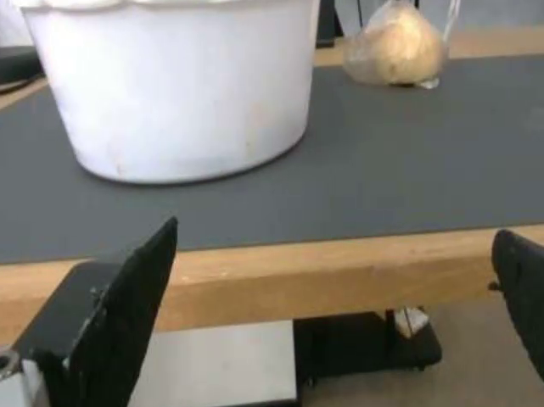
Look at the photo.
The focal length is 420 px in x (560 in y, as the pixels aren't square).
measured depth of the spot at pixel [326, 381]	126 centimeters.
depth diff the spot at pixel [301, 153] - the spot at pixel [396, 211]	8 centimeters.
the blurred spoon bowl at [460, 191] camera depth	Blurred spoon bowl not found.
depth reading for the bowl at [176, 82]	26 centimeters.
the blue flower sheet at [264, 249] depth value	Blue flower sheet not found.
